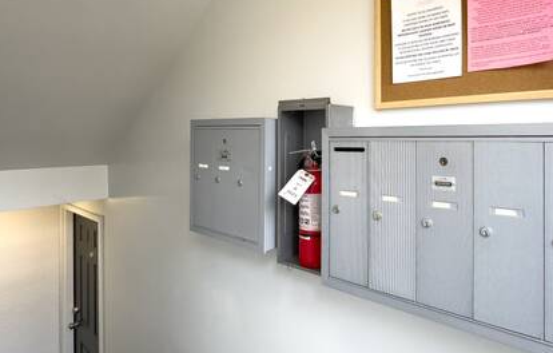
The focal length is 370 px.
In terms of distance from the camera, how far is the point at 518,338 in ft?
2.42

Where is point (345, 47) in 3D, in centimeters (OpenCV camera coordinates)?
(24, -44, 119)

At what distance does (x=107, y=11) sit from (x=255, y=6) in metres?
0.66

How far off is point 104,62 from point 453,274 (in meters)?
1.85

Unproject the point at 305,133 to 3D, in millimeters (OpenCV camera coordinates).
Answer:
(116, -169, 1401)

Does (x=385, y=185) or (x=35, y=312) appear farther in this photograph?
(x=35, y=312)

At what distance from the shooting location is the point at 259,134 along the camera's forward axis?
1.33 metres

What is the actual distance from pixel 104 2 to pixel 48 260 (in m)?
2.75

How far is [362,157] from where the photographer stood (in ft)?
3.30

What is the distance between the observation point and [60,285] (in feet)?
12.0

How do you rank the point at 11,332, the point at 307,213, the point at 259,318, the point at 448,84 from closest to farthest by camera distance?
1. the point at 448,84
2. the point at 307,213
3. the point at 259,318
4. the point at 11,332

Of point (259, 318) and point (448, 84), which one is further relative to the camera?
point (259, 318)

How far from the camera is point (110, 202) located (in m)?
2.80

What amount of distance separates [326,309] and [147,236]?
1.41 meters

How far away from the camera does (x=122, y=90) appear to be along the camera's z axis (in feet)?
7.13

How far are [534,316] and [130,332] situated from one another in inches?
97.1

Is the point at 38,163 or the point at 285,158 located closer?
the point at 285,158

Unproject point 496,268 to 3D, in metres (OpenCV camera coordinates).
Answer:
(0.47, 0.20, 0.76)

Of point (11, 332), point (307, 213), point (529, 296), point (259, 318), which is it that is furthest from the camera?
point (11, 332)

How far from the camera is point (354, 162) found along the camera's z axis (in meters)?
1.03

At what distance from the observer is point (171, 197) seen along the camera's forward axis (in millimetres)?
2156

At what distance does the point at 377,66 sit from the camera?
1.09m

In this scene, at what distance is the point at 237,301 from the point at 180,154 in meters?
0.81
